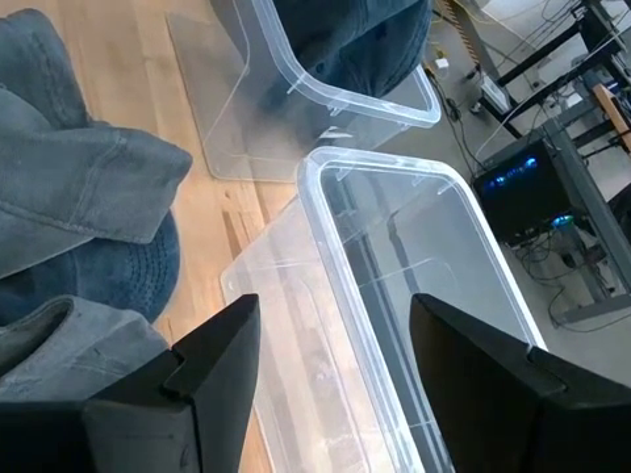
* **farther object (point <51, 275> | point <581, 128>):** Point <581, 128>
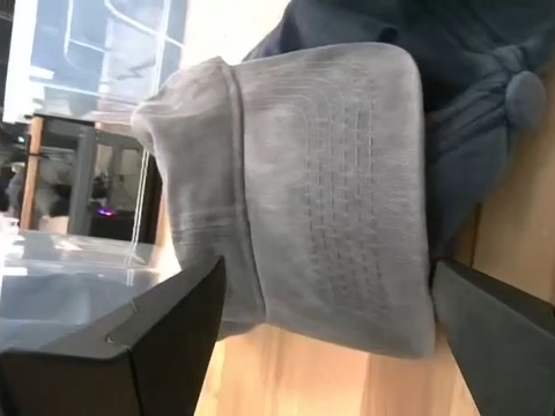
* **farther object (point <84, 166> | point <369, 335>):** Point <84, 166>
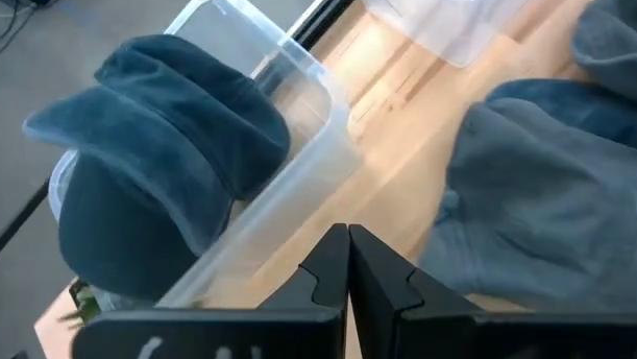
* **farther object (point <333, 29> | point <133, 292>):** Point <333, 29>
